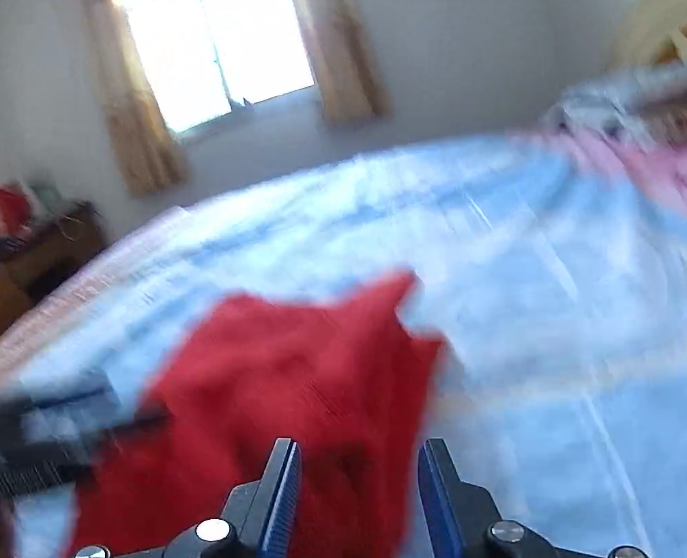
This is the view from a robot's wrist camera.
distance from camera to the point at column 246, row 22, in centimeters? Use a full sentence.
From the lens, the point at column 246, row 22 is about 195.1cm away.
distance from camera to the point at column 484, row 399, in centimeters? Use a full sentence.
From the lens, the point at column 484, row 399 is about 23.1cm away.
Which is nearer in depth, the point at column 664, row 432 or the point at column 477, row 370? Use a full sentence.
Of the two, the point at column 664, row 432 and the point at column 477, row 370, the one nearest the camera is the point at column 664, row 432.
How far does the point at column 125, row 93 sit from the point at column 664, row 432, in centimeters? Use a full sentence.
The distance from the point at column 664, row 432 to the point at column 125, row 93 is 251.9cm.
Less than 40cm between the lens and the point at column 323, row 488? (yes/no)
yes
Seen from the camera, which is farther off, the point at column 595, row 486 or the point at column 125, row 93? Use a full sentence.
Measured from the camera, the farther of the point at column 595, row 486 and the point at column 125, row 93 is the point at column 125, row 93.
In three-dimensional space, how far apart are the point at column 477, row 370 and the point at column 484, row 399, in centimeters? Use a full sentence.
Between the point at column 477, row 370 and the point at column 484, row 399, the distance is 3.0cm.
